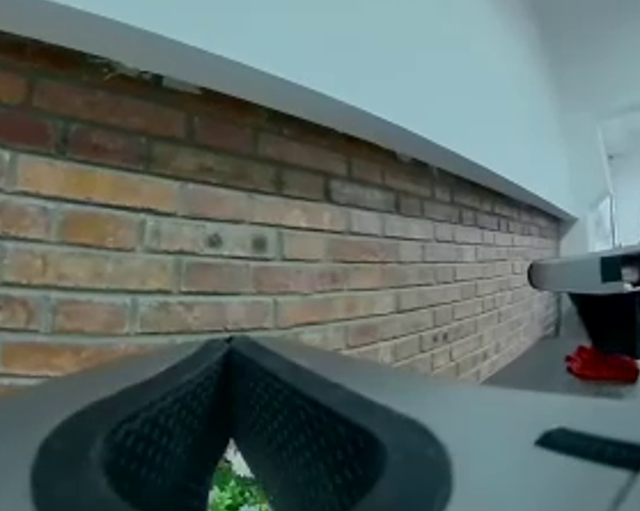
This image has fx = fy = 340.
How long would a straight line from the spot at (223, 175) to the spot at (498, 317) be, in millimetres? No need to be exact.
approx 1282 millimetres
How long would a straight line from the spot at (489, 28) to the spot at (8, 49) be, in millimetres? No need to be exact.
approx 1537 millimetres
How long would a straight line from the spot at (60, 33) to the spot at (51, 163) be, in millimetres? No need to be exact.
approx 172 millimetres
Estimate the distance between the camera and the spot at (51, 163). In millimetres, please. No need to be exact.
Roughly 346 millimetres from the viewpoint.
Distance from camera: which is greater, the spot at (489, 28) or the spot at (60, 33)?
the spot at (489, 28)
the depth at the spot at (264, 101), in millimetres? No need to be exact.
Somewhere near 517 millimetres.
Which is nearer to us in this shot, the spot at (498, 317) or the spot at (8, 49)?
The spot at (8, 49), it seems.
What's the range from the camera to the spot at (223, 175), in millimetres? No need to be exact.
Approximately 532 millimetres.
